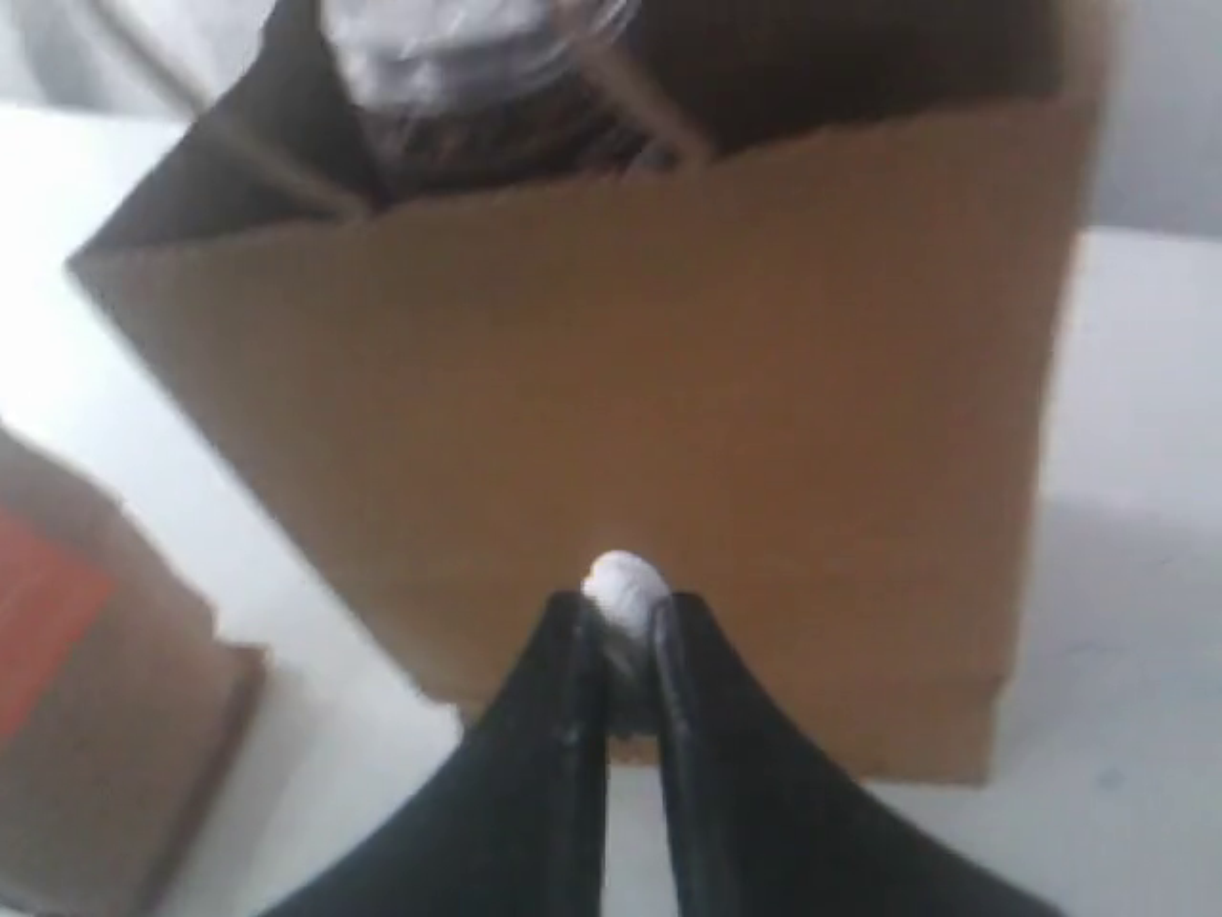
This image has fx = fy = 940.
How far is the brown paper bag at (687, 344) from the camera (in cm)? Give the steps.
True size ≈ 21.5 cm
Opposite edges: (77, 252), (1043, 398)
Apparent size = √((1043 − 77)² + (398 − 252)²) = 977 px
Depth = focal length × true size ÷ apparent size = 940 × 21.5 ÷ 977 = 20.7 cm
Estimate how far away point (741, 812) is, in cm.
7.0
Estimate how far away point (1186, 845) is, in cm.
32.6
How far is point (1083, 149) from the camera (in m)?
0.157
